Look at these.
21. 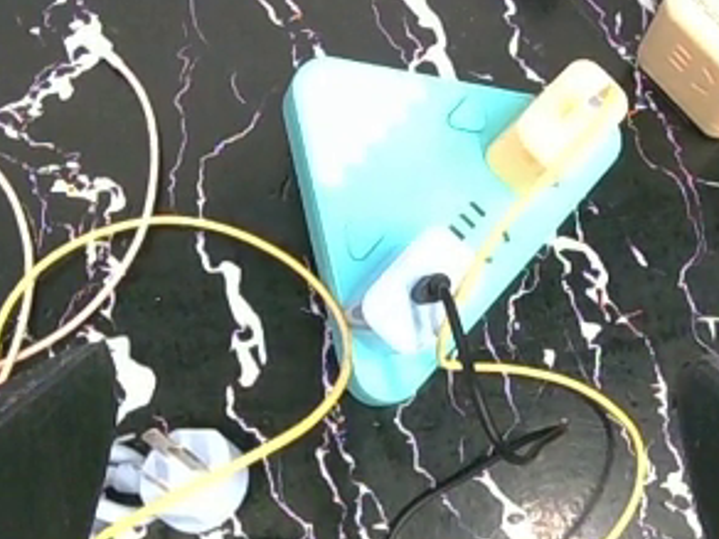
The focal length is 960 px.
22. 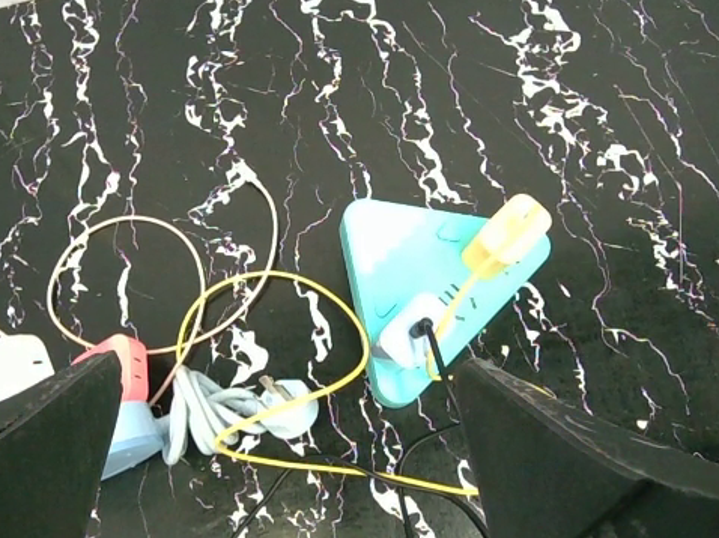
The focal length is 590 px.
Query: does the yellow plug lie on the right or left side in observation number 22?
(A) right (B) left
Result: A
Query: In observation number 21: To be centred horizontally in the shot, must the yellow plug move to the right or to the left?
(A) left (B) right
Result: A
